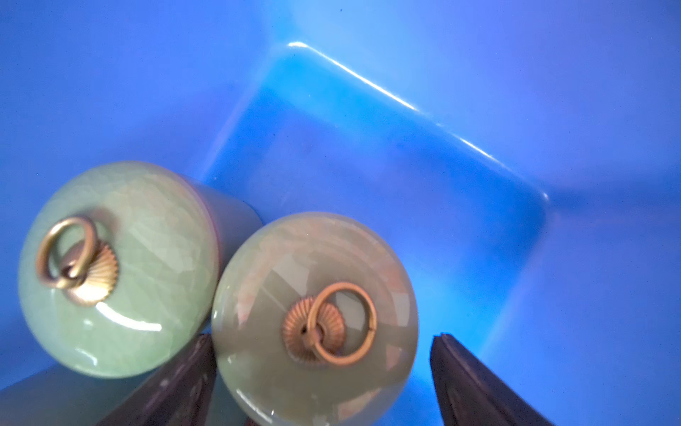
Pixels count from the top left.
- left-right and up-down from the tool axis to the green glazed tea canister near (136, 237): 7.4 centimetres to the left and 4.0 centimetres up
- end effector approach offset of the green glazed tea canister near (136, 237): 1.4 centimetres
